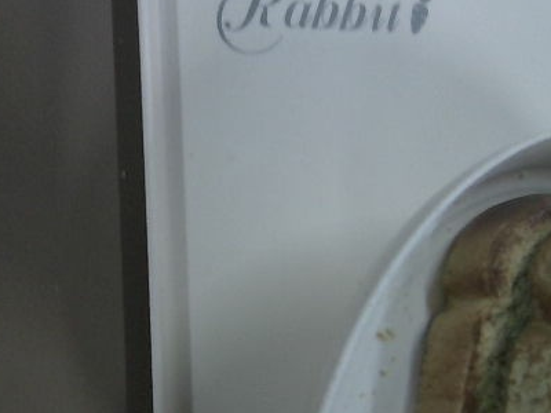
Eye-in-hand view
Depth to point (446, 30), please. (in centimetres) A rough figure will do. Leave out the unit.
26
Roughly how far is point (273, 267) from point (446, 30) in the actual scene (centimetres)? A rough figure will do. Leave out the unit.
12
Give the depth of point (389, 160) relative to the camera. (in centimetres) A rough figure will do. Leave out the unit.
25
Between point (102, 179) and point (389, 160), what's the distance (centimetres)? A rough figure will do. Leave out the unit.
11
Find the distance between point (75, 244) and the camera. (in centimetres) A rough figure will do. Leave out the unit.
21
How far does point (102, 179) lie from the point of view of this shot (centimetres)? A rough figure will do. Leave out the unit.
21
